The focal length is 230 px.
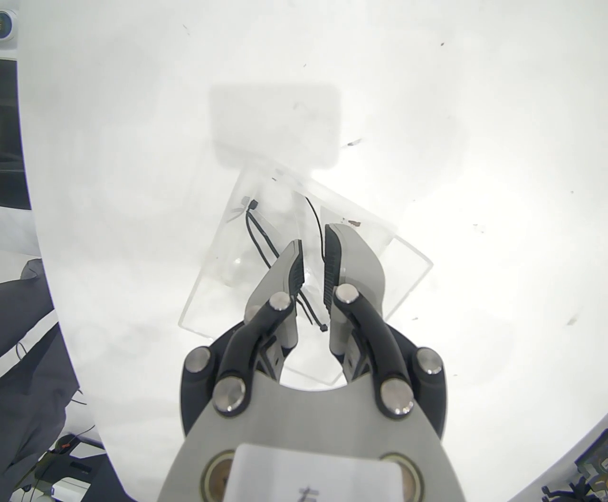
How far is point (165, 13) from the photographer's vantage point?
97mm

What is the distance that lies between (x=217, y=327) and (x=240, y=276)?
50 millimetres

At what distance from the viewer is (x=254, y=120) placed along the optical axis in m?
0.118

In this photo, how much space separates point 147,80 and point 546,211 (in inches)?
9.67

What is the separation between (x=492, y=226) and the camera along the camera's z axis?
143 millimetres

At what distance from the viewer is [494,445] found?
0.785 ft

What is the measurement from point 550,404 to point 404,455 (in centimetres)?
30.6

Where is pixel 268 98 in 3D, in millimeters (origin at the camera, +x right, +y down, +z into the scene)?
(-23, -73, 114)

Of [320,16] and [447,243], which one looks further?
[447,243]

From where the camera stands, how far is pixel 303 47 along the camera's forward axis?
0.348ft

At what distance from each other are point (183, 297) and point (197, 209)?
68 millimetres

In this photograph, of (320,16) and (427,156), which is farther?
(427,156)

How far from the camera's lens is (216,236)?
0.141 metres

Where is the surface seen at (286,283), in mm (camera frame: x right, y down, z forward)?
(-11, 18, 98)

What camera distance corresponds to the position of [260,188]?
131 mm

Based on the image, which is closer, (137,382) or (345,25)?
(345,25)

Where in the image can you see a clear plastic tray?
[227,267]

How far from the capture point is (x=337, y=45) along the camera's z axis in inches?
4.19
